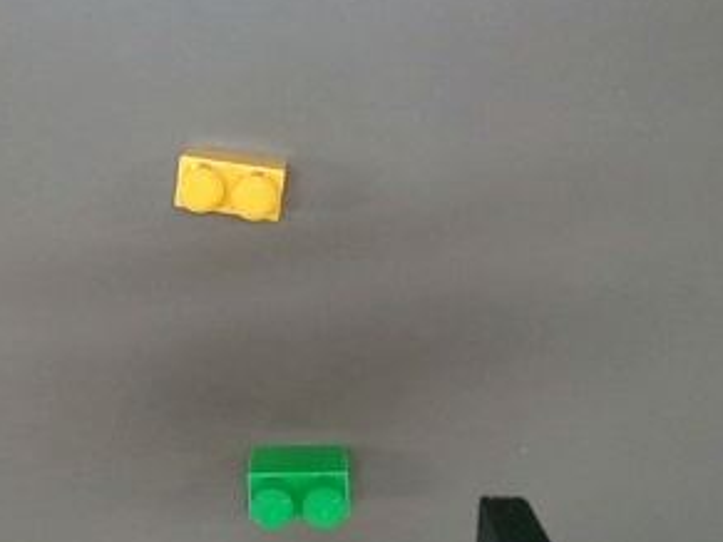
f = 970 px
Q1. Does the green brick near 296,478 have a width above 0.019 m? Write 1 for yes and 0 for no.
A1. 1

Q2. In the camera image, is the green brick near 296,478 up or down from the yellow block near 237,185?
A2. Down.

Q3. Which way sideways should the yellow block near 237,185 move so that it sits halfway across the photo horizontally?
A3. Right.

